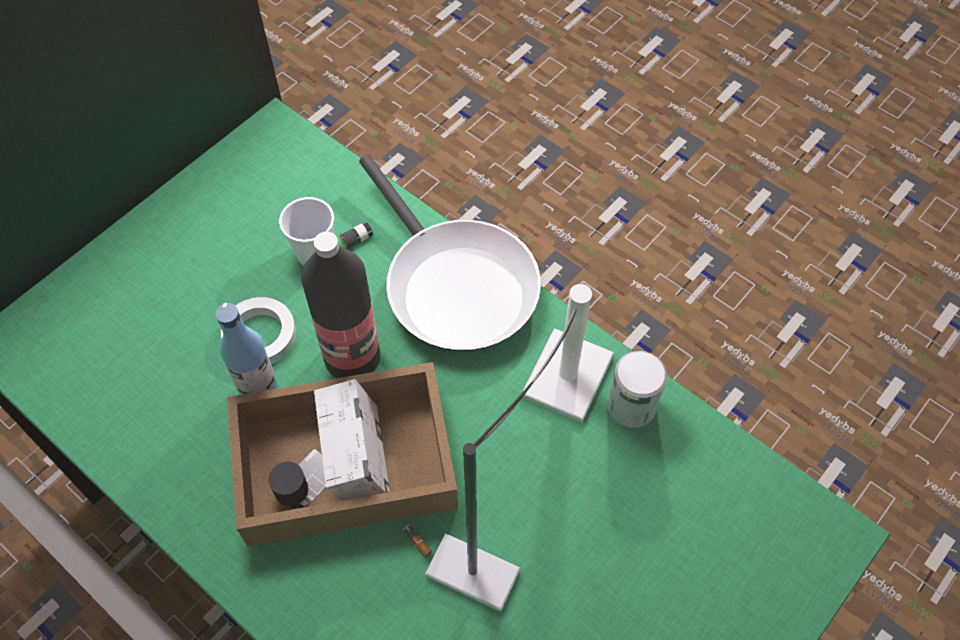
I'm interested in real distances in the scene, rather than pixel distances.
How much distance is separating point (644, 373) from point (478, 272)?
352 millimetres

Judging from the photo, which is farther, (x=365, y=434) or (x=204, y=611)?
(x=204, y=611)

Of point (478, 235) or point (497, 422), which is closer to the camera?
point (497, 422)

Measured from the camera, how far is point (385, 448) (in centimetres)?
150.1

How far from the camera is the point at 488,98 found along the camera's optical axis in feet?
9.048

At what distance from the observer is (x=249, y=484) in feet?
4.766

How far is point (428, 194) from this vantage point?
8.509 feet

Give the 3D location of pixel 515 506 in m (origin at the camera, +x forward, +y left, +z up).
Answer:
(1.458, -0.051, -0.267)

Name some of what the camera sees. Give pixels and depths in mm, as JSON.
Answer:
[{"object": "can", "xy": [636, 389], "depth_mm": 1429}, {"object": "cup", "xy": [305, 225], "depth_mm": 1662}]

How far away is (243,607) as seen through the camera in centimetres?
138.6

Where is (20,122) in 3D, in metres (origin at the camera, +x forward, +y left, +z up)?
(1.437, 0.647, 0.278)

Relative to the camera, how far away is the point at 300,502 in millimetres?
1457

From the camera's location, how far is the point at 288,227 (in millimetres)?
1629

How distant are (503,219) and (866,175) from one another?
94.5 cm

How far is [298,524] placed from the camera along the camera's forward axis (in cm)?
139.2

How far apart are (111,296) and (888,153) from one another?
1.986 metres

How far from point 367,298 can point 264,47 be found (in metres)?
0.591

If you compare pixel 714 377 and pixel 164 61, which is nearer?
pixel 164 61
